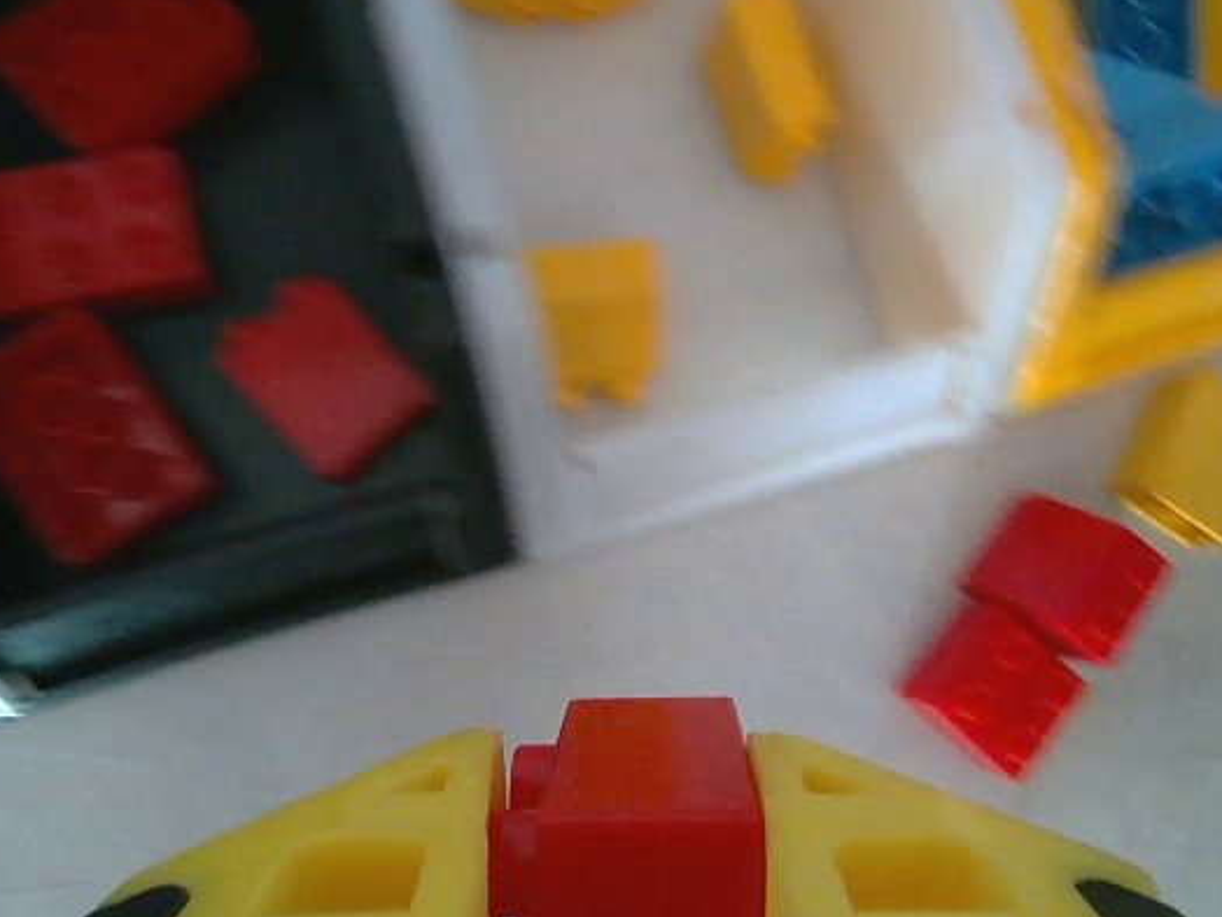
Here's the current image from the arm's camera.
Operator: To help someone find the yellow lego at column 777, row 103, should I tell them to look left of the small red studded plastic brick at column 57, row 407 in the image?
Robot: No.
Operator: Rotating the picture 90 degrees counterclockwise, which would sit farther left, the small red studded plastic brick at column 57, row 407 or the yellow lego at column 777, row 103?
Robot: The yellow lego.
Operator: To push the small red studded plastic brick at column 57, row 407 off the farther of the photo's left and right edges, which side of it do I poke, left or right?
Robot: Left.
Operator: Starting from the middle of the photo, should the arm slide left or right to avoid the black open-top plastic bin at column 304, row 180?
Robot: Right.
Operator: To look directly at the black open-top plastic bin at column 304, row 180, should a person facing the camera head-on turn left or right?
Robot: Right.
